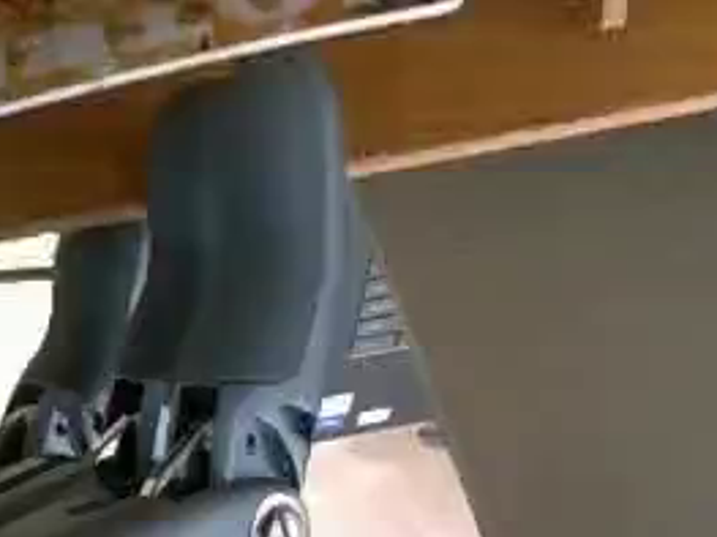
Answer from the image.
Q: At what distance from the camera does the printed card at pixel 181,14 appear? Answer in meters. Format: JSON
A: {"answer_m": 0.127}
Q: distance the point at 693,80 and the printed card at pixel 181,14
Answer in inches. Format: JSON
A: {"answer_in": 3.0}
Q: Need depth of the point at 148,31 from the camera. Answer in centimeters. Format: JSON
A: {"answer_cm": 12.5}
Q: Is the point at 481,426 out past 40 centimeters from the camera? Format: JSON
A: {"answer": false}
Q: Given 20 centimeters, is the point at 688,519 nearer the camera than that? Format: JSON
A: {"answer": false}
